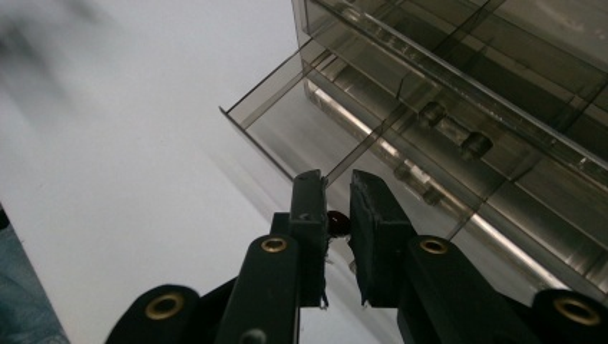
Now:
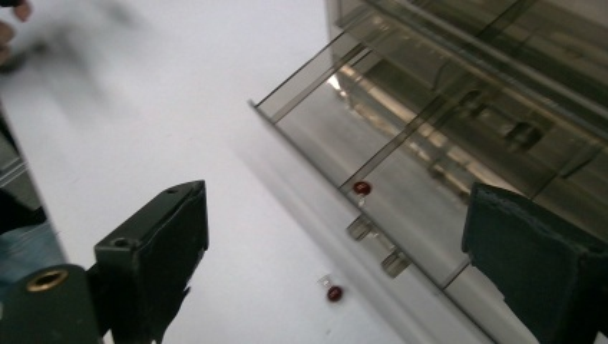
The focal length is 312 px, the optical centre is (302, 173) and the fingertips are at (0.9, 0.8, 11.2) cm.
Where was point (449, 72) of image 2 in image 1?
[410, 82]
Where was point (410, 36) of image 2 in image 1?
[372, 47]
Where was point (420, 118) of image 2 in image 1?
[385, 124]
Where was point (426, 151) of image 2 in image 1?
[392, 154]
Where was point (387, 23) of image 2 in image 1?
[350, 33]
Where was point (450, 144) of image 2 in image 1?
[413, 149]
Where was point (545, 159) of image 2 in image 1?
[495, 166]
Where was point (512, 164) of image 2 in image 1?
[467, 169]
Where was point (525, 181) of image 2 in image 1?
[480, 184]
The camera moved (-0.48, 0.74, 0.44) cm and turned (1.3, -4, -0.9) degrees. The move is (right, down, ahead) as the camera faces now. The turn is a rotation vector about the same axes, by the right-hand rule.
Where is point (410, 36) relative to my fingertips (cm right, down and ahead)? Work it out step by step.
Same point in image 1: (372, 47)
Lens distortion: small
Corrected for the turn = (372, 47) rotated by (-1.3, 4, 0.9) degrees = (396, 54)
Disparity in y = 54 − 36 = 18 px
Pixels from centre = 54 − 173 = -119 px
Depth = (focal length × move down − pixels from centre × move ahead) / disparity = (312 × 0.74 − (-119) × 0.44) / 18 = (230.88 − (-52.36)) / 18 = 283.24 / 18 = 15.7 cm
Right of the camera = (x − centre x) × depth / focal length = (410 − 302) × 15.7 / 312 = 5.4 cm
Down from the camera = (y − centre y) × depth / focal length = (36 − 173) × 15.7 / 312 = -6.9 cm
From the fingertips = (right, down, depth) − fingertips = (5.4, -6.9, 15.7) − (0.9, 0.8, 11.2) = (4.5, -7.7, 4.5) cm
Between the fingers? no
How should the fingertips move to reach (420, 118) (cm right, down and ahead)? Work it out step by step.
Same point in image 1: (385, 124)
Lens distortion: small
Corrected for the turn = (385, 124) rotated by (-1.3, 4, 0.9) degrees = (409, 132)
Disparity in y = 132 − 118 = 14 px
Pixels from centre = 132 − 173 = -41 px
Depth = (focal length × move down − pixels from centre × move ahead) / disparity = (312 × 0.74 − (-41) × 0.44) / 14 = (230.88 − (-18.04)) / 14 = 248.92 / 14 = 17.8 cm
Right of the camera = (x − centre x) × depth / focal length = (420 − 302) × 17.8 / 312 = 6.7 cm
Down from the camera = (y − centre y) × depth / focal length = (118 − 173) × 17.8 / 312 = -3.1 cm
From the fingertips = (right, down, depth) − fingertips = (6.7, -3.1, 17.8) − (0.9, 0.8, 11.2) = (5.8, -3.9, 6.6) cm
Between the fingers? no
